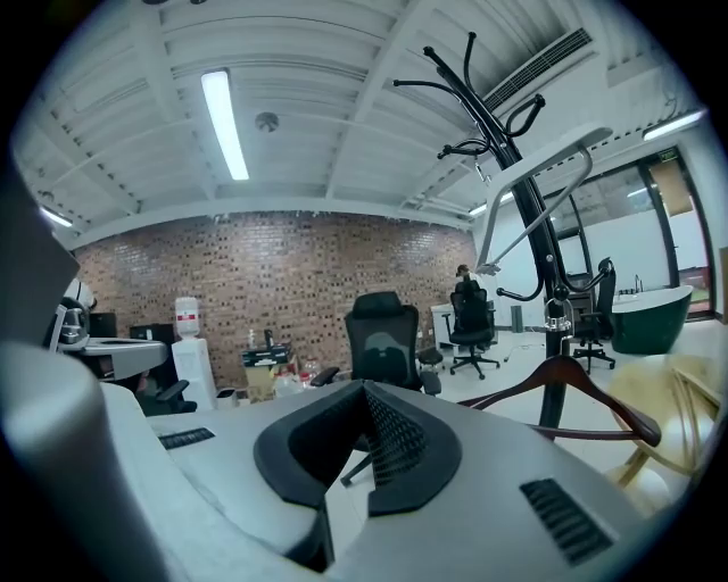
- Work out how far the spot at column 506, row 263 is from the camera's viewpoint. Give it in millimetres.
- It's about 4766 millimetres away.
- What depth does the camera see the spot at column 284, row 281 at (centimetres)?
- The camera is 308.3 centimetres from the spot at column 284, row 281.
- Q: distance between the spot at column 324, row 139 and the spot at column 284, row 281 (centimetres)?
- approx 260.9 centimetres
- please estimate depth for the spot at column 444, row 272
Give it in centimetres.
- About 486.5 centimetres from the camera.
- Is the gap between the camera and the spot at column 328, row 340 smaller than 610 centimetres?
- yes
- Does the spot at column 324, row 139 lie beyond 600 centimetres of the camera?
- no
